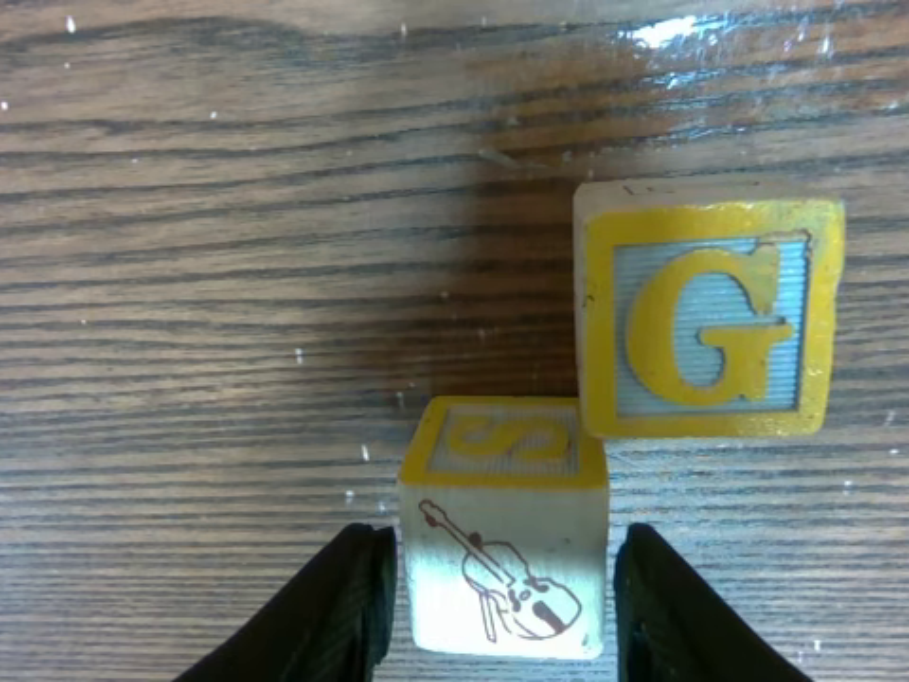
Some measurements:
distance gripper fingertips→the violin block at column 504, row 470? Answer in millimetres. 17
